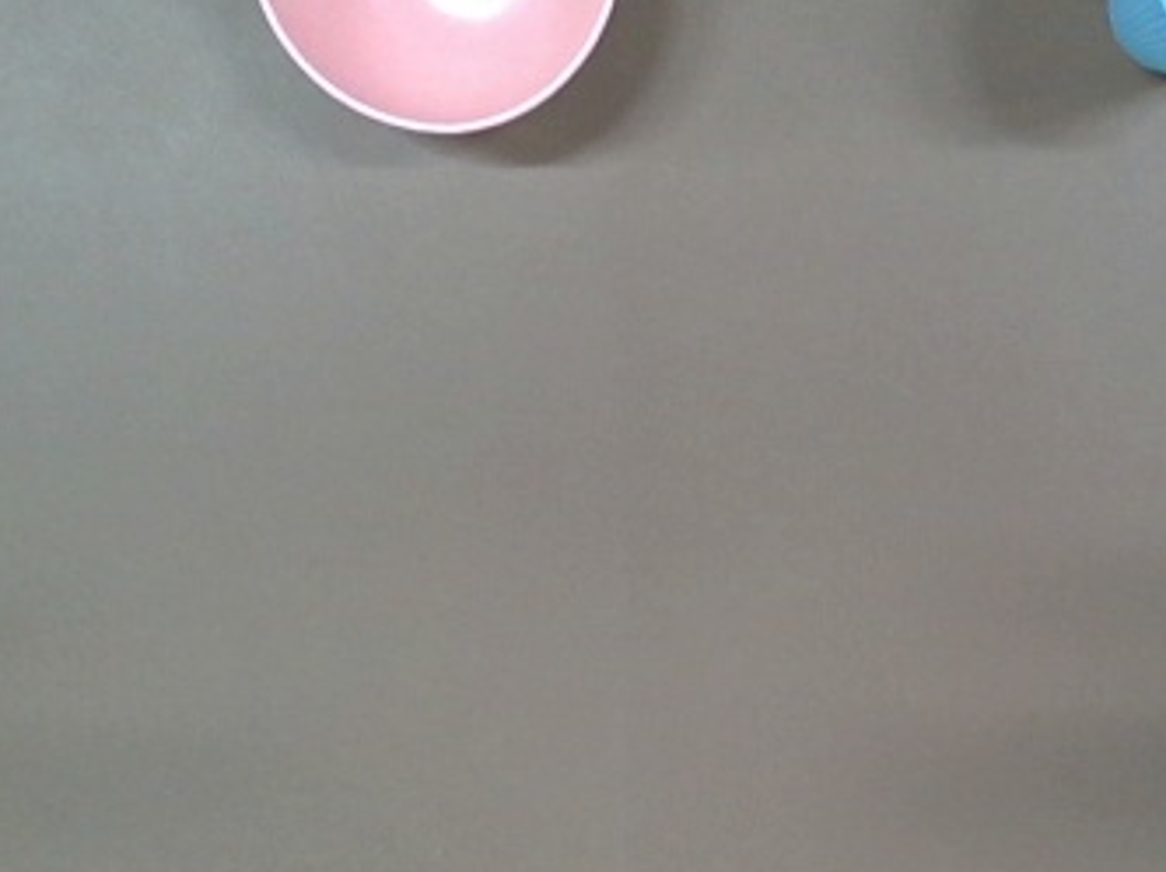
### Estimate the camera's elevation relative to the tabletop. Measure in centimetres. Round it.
It's 57 cm up.

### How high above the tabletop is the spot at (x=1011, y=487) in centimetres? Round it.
Its height is 0 cm.

